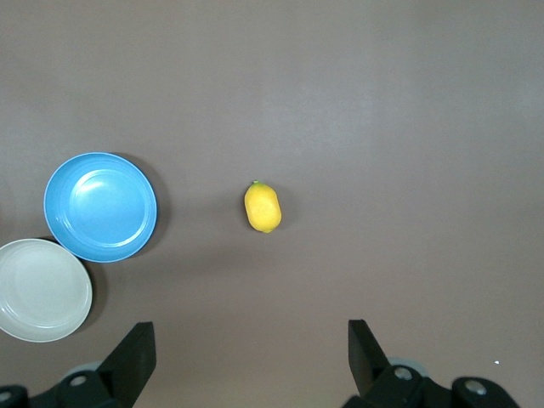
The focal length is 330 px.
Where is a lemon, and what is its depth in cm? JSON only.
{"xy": [263, 207], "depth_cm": 55.3}
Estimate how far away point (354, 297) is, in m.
0.641
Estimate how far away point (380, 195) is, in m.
0.615
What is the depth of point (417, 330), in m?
0.653
